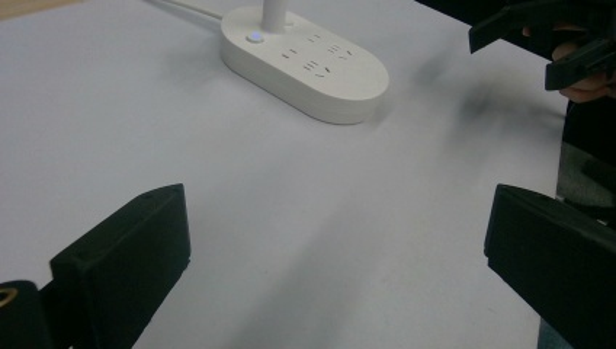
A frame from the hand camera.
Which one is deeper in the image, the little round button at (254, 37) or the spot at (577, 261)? I think the little round button at (254, 37).
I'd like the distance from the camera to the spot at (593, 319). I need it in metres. It's 0.062 metres away.
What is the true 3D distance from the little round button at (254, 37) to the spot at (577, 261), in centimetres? Just about 29.3 centimetres.
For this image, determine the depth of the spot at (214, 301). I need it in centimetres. The depth is 17.9 centimetres.
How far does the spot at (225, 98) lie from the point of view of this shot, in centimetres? 28.6 centimetres or so.
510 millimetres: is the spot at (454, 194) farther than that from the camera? No.
